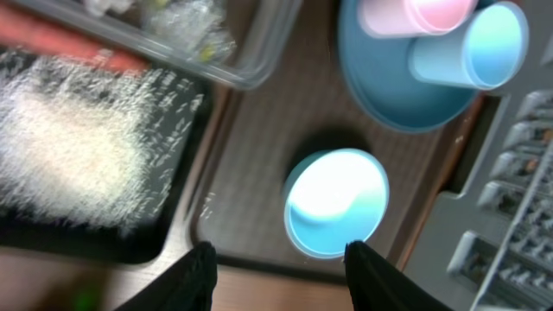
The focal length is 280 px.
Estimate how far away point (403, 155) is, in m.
0.37
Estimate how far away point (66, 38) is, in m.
0.21
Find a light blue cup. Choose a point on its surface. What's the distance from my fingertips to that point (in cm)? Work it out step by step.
Where the fingertips would meet: at (275, 255), depth ≈ 9.5 cm
Light blue cup: at (460, 57), depth ≈ 25.9 cm
Forward = object depth - fingertip depth = 25.9 - 9.5 = 16.4 cm
Right of the fingertips ≈ 17.0 cm
Down from the fingertips ≈ -12.6 cm
Straight-line distance = √(forward² + right² + down²) = √(16.4² + 17.0² + (-12.6)²) = 26.8 cm
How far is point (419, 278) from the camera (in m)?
0.40
